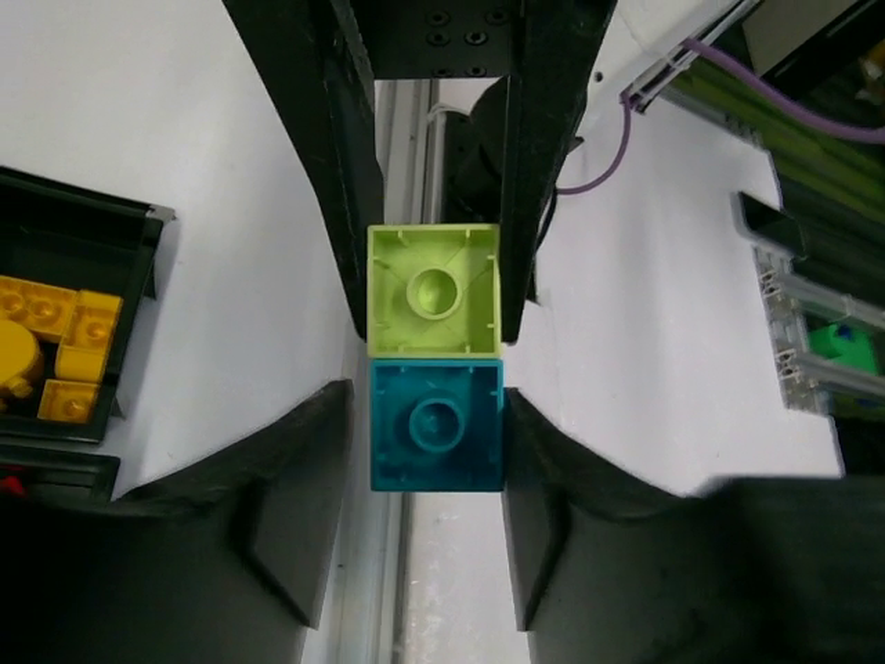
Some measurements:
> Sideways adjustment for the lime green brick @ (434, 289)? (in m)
The lateral offset of the lime green brick @ (434, 289) from the gripper fingertips is 0.004 m right.
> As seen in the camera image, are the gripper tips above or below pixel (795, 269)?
In the camera image, the gripper tips are below pixel (795, 269).
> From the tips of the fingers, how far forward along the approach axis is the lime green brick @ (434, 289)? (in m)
To be level with the lime green brick @ (434, 289), the gripper must still advance 0.013 m.
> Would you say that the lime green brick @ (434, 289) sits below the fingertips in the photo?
No.
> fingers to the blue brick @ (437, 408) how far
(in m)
The distance from the fingertips to the blue brick @ (437, 408) is 0.017 m.
